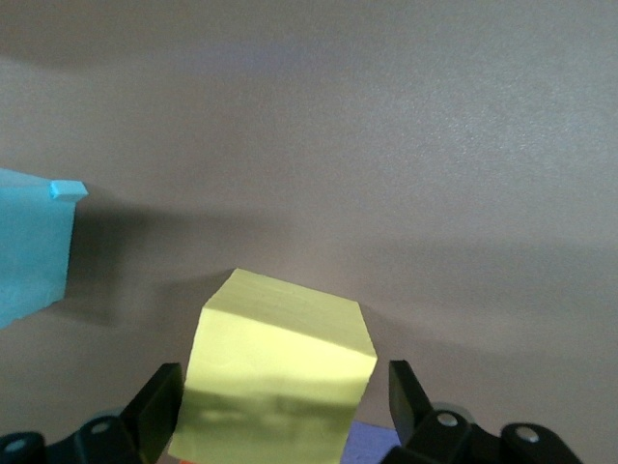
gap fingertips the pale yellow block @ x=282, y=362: 3.9 cm.
